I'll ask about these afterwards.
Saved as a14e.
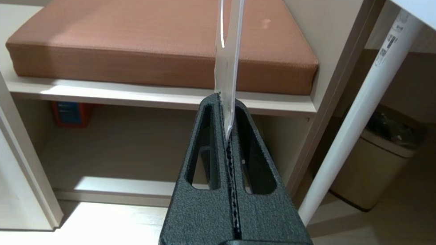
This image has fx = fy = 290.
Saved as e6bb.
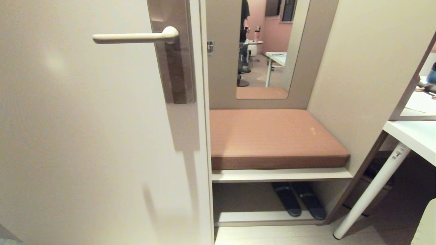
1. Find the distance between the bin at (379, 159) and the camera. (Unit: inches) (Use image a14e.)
33.2
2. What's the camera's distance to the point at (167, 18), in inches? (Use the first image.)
28.3
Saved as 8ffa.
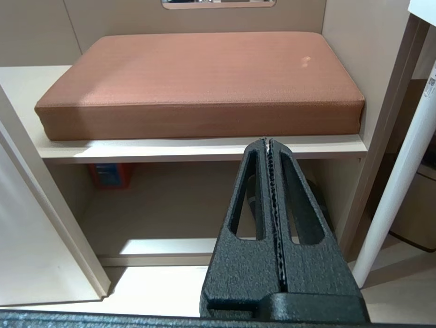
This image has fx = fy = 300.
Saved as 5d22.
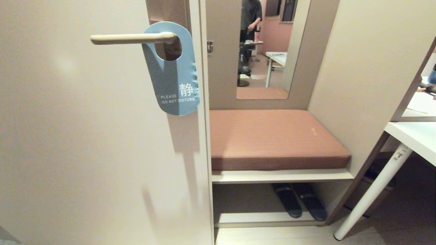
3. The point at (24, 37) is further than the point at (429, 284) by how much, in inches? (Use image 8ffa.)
7.8
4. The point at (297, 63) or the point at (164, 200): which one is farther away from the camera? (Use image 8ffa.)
point at (164, 200)
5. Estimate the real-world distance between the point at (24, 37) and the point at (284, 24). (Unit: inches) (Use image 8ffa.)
32.7
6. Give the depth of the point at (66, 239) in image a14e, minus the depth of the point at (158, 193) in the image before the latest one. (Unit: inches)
-10.5
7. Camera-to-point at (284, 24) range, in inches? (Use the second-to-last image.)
36.4
